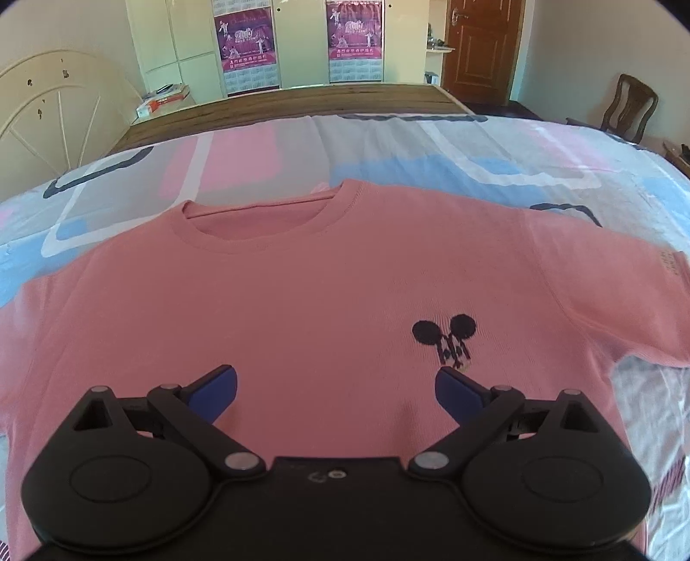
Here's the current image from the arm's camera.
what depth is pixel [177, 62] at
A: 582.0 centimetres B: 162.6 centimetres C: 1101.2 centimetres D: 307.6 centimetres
B
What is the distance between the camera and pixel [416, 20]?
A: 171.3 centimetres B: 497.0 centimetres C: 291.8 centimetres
A
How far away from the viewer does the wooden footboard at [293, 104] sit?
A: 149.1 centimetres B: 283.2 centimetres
A
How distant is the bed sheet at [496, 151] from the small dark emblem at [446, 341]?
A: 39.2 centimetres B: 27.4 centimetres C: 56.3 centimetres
B
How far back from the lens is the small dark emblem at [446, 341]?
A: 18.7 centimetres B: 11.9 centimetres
A
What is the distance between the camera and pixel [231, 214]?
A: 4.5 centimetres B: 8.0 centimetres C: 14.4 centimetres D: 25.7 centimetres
D
